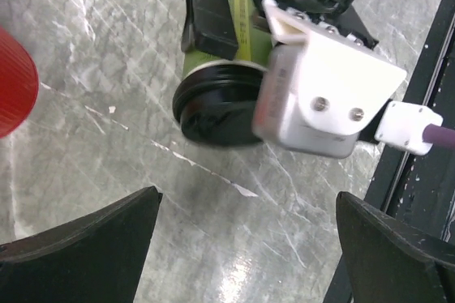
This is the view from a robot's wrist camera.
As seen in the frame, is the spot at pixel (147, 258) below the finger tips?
yes

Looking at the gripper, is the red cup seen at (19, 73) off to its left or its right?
left

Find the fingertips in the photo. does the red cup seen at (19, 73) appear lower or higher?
higher

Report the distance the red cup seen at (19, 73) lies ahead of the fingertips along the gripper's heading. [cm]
about 11.9 cm

